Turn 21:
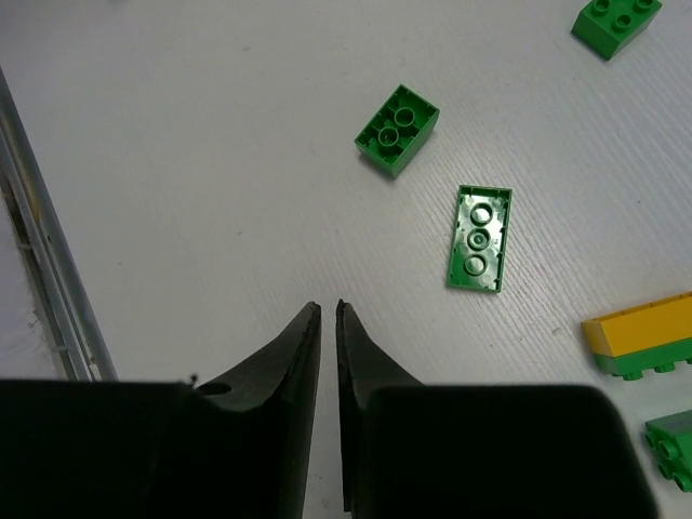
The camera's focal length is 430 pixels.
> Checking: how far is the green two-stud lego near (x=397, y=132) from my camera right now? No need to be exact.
11 inches
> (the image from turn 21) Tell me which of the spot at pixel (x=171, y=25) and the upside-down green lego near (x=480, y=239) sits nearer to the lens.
The upside-down green lego near (x=480, y=239)
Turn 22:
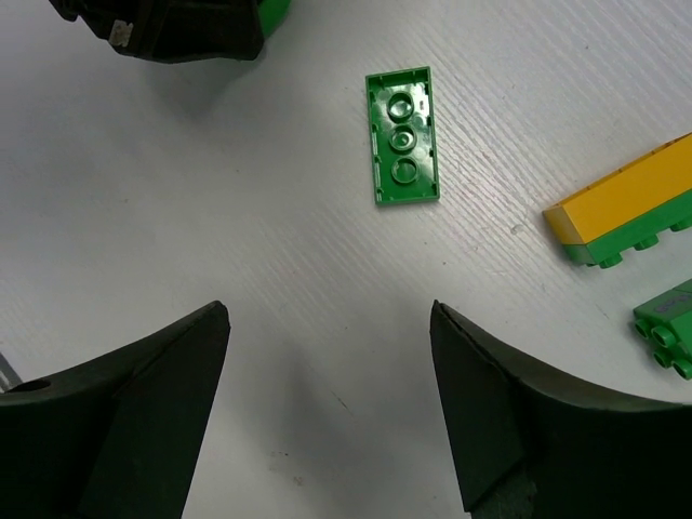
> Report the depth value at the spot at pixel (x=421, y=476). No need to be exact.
9 inches
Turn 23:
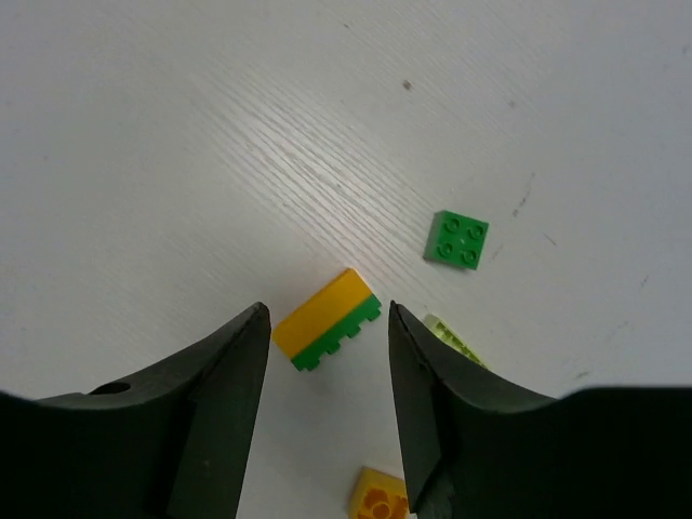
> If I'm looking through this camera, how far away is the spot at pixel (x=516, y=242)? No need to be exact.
11 inches
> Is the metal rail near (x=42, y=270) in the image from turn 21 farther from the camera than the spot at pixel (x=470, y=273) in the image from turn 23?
Yep
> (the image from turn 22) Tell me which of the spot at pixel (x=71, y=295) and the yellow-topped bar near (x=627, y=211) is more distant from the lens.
The spot at pixel (x=71, y=295)
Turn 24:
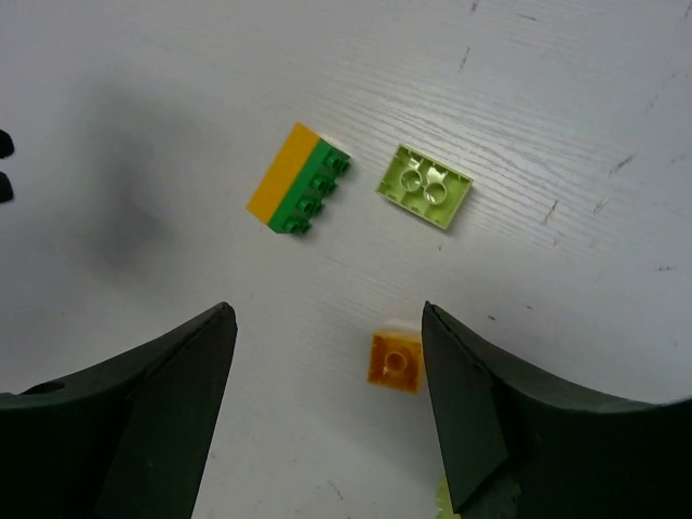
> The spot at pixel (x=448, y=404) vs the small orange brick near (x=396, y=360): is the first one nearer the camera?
Yep
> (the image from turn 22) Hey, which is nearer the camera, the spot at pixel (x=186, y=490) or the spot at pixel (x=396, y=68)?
The spot at pixel (x=186, y=490)
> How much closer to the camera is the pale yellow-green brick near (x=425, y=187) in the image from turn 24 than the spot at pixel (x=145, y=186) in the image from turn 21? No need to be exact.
3 inches
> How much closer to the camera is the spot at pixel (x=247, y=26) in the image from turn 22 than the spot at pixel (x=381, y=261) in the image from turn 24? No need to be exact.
3 inches
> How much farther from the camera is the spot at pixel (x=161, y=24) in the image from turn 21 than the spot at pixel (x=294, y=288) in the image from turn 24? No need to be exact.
2 inches
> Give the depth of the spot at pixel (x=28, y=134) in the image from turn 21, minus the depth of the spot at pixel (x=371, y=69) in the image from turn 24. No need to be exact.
4 inches
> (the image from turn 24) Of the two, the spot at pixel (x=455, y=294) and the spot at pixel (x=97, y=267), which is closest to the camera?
The spot at pixel (x=455, y=294)
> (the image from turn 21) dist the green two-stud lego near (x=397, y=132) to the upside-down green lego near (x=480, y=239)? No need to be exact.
3 inches
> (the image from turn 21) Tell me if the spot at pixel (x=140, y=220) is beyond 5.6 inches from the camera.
Yep
